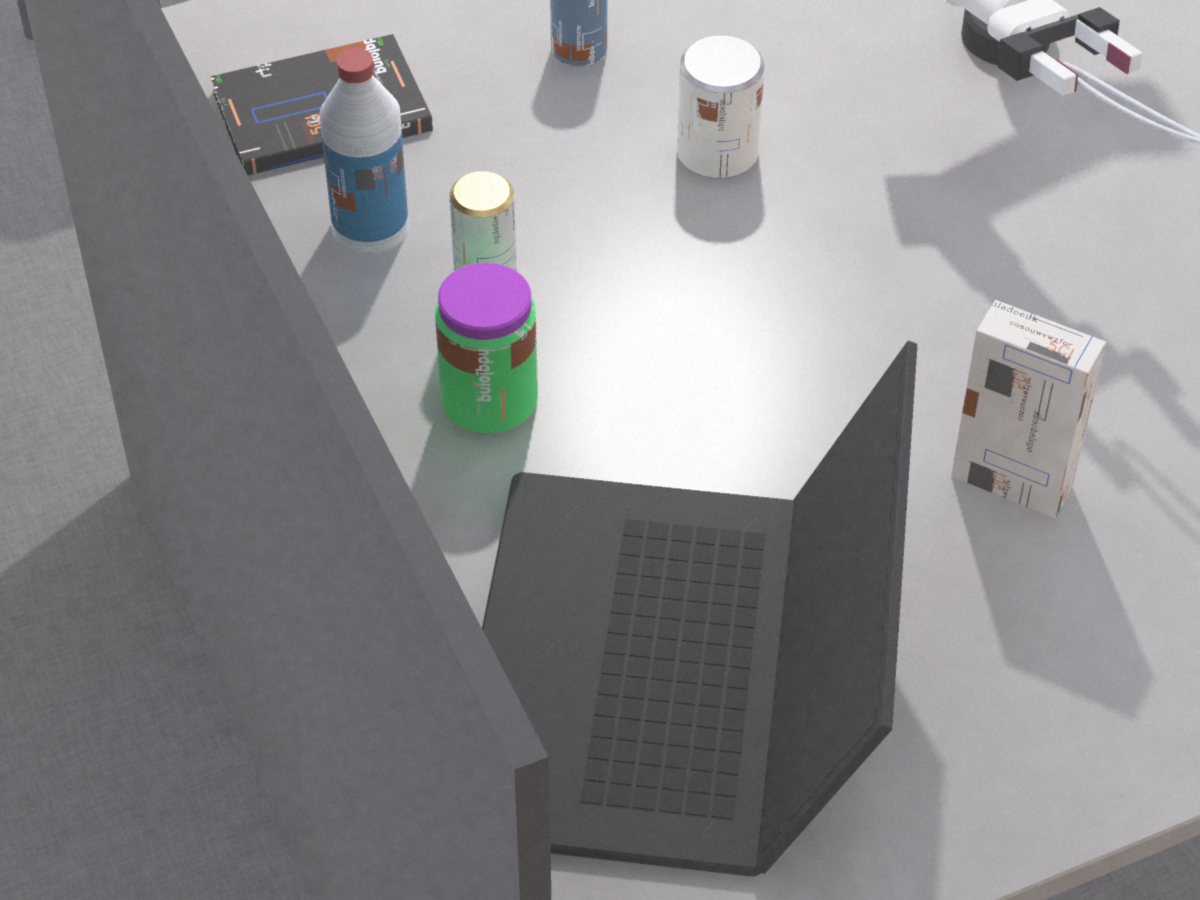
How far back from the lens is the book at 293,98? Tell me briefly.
From the viewpoint of this photo, the book at 293,98 is 227 cm away.

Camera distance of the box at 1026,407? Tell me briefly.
From the lens, the box at 1026,407 is about 191 cm away.

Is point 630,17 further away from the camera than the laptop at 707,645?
Yep.

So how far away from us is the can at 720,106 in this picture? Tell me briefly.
Seen from the camera, the can at 720,106 lies at a depth of 216 cm.

